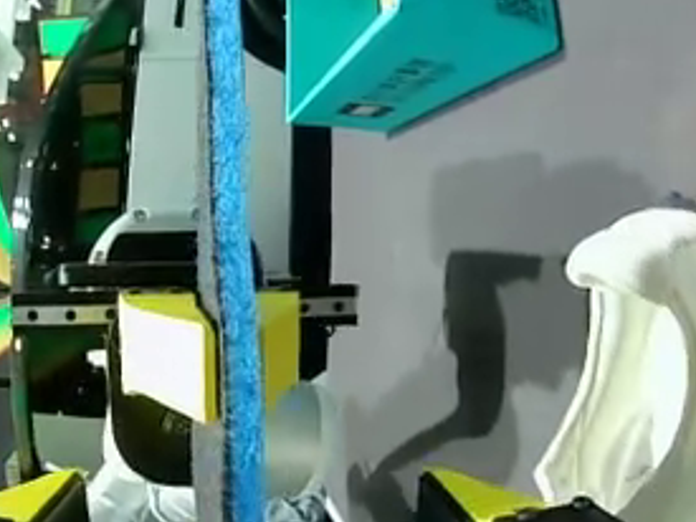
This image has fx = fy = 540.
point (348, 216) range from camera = 885 mm
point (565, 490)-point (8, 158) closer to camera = point (565, 490)
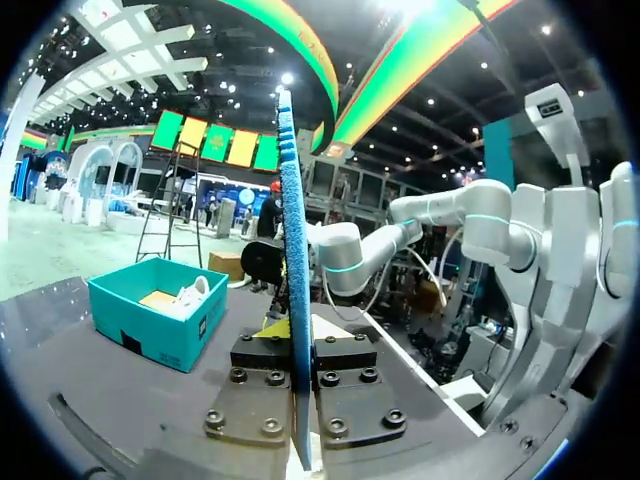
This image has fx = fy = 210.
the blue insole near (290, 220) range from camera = 73 mm
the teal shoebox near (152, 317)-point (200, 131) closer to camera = the teal shoebox near (152, 317)
